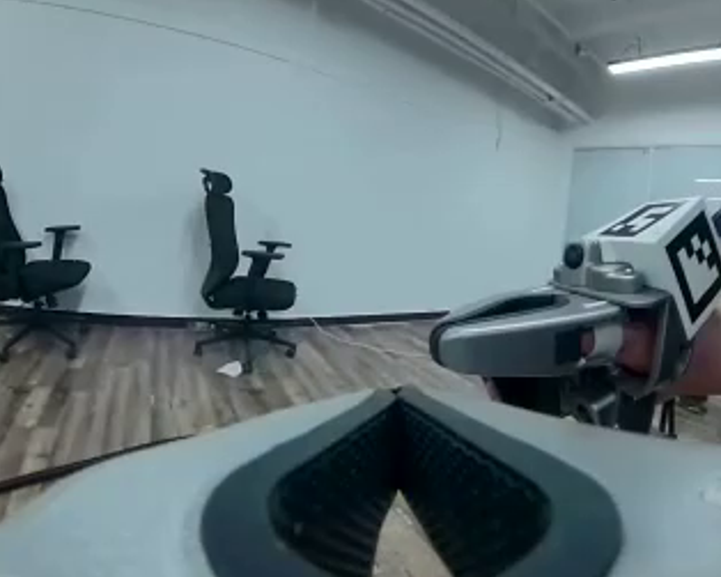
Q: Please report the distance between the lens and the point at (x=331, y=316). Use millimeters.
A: 3038 millimeters
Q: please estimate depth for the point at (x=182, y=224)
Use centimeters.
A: 227.7 centimeters
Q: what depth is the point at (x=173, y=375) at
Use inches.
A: 72.2 inches
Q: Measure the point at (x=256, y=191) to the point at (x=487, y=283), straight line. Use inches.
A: 109.4 inches
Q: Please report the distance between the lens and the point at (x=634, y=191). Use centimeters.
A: 333.5 centimeters
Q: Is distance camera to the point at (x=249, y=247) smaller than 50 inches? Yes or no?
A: No
